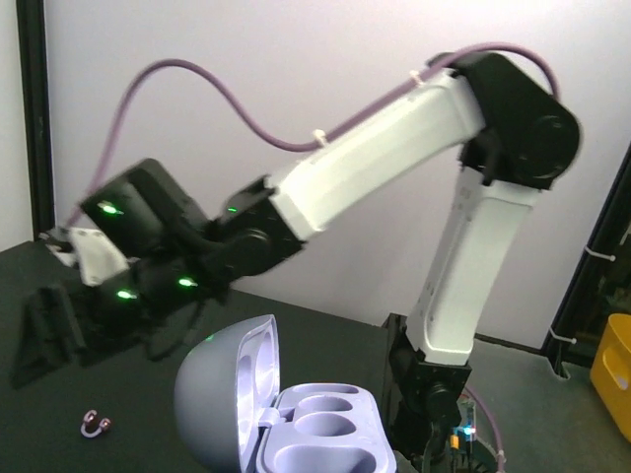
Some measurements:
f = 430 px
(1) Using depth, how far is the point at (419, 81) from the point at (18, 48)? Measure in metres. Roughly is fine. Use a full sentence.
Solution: The direct distance between the point at (419, 81) and the point at (18, 48) works out to 0.74 m.
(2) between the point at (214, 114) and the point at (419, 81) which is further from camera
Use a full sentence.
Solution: Between the point at (214, 114) and the point at (419, 81), the one lying at greater depth is the point at (214, 114).
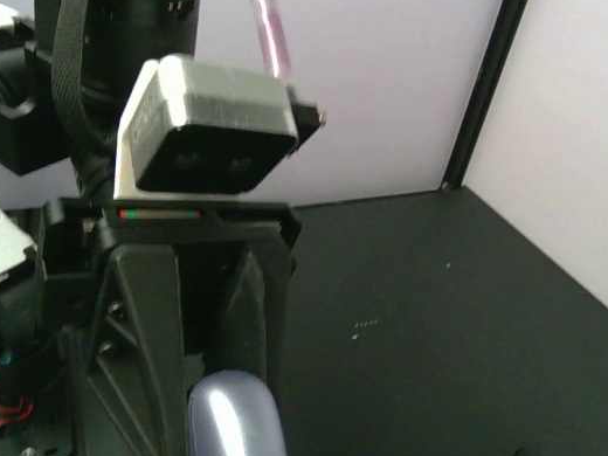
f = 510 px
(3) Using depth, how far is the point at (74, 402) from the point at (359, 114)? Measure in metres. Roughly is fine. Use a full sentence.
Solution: The direct distance between the point at (74, 402) and the point at (359, 114) works out to 0.59 m.
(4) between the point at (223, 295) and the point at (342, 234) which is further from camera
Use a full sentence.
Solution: Between the point at (223, 295) and the point at (342, 234), the one lying at greater depth is the point at (342, 234).
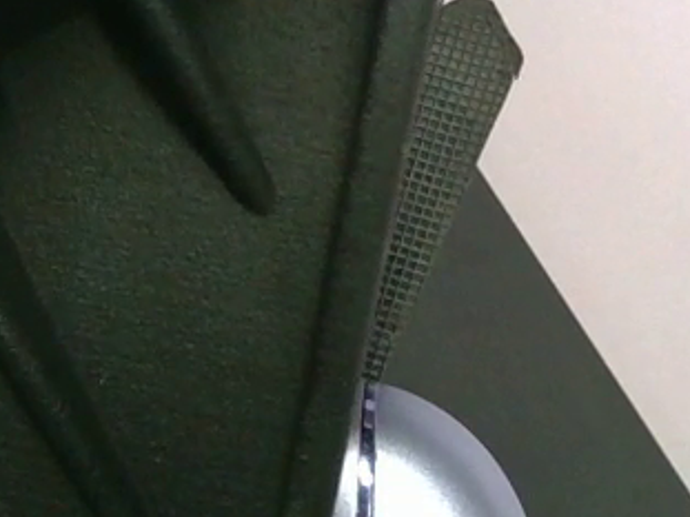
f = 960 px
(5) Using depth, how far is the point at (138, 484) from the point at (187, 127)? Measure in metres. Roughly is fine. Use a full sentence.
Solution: The direct distance between the point at (138, 484) and the point at (187, 127) works out to 0.03 m.
